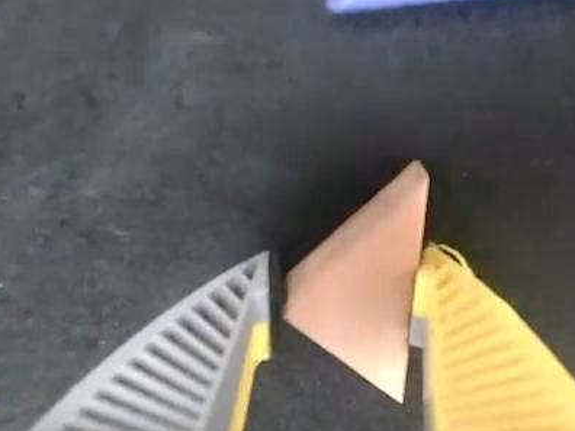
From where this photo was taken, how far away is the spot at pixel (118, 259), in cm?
12.5 centimeters or so.

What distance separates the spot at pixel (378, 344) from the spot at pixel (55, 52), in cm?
About 7.4 centimeters.

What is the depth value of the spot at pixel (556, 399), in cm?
8.8 centimeters or so.

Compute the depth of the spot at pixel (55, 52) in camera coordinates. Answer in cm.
Close to 10.5 centimeters.

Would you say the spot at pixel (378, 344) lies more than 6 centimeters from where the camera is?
yes

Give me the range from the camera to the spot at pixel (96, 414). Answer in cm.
Estimated at 9.1 centimeters.

